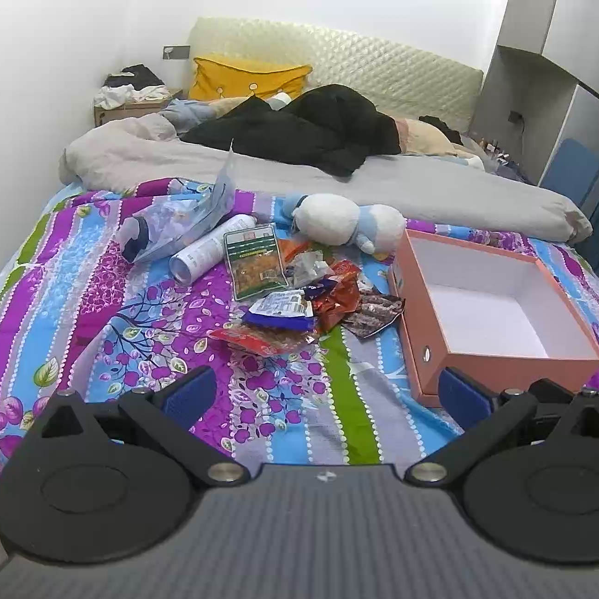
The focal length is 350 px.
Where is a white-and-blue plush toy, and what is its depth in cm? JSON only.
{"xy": [330, 219], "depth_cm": 67.2}
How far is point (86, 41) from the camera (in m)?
1.005
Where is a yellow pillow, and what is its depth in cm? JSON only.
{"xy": [220, 75], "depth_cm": 153.6}
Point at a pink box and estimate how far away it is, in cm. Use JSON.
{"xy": [489, 313], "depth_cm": 67.1}
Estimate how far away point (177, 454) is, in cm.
6.3
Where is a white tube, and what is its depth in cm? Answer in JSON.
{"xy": [196, 258], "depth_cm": 56.1}
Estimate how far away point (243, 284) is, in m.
0.589
